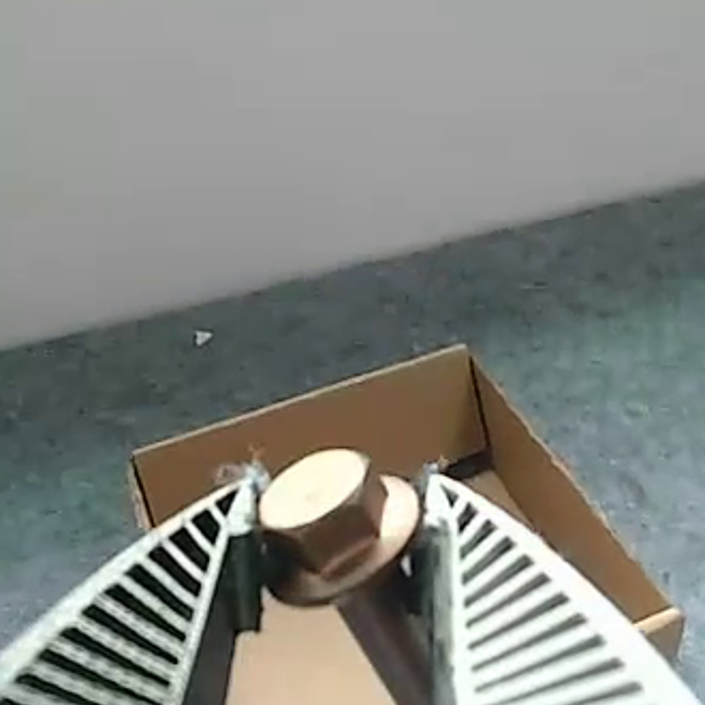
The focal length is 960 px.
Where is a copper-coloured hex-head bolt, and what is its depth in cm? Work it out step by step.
Position in the image: (340, 522)
Endpoints: (262, 538), (418, 510)
Size in pixels = √((418 − 262)² + (538 − 510)²) = 158 px
Actual size ≈ 2.0 cm
Distance from the camera = focal length × actual size / size in pixels = 960 × 2.0 / 158 = 12.2 cm
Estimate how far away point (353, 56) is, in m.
0.477
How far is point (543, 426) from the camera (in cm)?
44.8
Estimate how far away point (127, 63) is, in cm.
44.9
